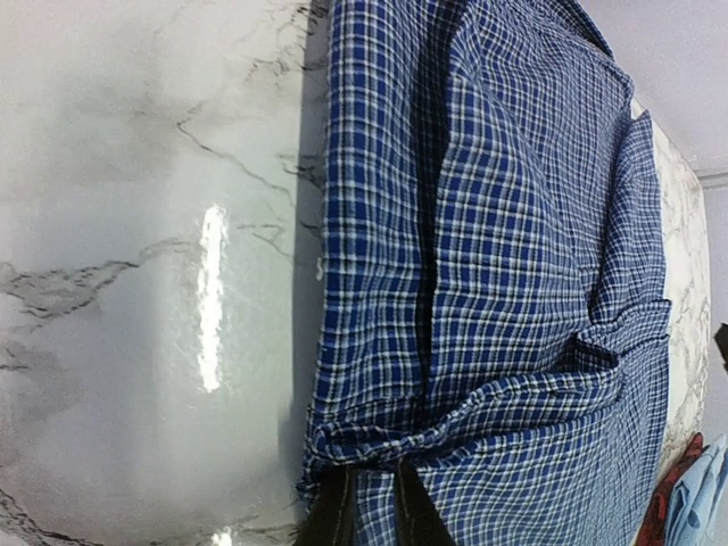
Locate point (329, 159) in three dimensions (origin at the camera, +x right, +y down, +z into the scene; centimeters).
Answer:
(-1.1, -3.2, 9.6)

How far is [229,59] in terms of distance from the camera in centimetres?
9.9

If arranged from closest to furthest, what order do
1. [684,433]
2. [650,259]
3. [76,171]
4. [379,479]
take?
[76,171] → [379,479] → [650,259] → [684,433]

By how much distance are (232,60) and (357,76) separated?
0.04 meters

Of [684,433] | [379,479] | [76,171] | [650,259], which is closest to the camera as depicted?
[76,171]

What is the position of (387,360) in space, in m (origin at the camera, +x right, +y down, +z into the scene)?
(0.005, 0.024, 0.113)

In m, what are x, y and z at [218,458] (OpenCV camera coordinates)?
(-0.043, 0.050, 0.095)

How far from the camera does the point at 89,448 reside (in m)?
0.08

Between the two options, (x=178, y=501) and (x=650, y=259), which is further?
(x=650, y=259)

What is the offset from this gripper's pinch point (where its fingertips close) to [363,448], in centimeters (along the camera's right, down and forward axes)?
(-0.3, -0.6, 0.7)

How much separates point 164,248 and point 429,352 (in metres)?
0.09

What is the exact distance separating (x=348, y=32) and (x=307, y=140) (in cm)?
3.6

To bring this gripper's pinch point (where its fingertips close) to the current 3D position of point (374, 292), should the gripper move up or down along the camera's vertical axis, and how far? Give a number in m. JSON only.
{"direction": "up", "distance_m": 0.050}

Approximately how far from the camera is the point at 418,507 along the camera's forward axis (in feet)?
0.23

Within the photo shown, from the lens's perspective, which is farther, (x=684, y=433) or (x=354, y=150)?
(x=684, y=433)

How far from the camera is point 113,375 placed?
0.267 feet

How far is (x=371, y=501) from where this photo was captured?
0.10 meters

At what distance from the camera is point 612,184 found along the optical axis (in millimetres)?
210

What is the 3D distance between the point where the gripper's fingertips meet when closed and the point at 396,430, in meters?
0.02

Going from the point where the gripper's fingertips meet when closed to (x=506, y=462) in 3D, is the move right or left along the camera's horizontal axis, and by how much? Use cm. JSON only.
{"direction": "right", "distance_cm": 4.4}

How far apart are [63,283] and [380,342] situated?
90mm

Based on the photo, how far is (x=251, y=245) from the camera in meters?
0.10

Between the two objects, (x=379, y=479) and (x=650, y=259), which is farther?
(x=650, y=259)

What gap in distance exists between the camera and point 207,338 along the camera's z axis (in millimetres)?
96

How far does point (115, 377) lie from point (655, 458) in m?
0.35

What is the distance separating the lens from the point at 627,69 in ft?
0.93

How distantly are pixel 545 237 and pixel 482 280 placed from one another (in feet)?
0.10
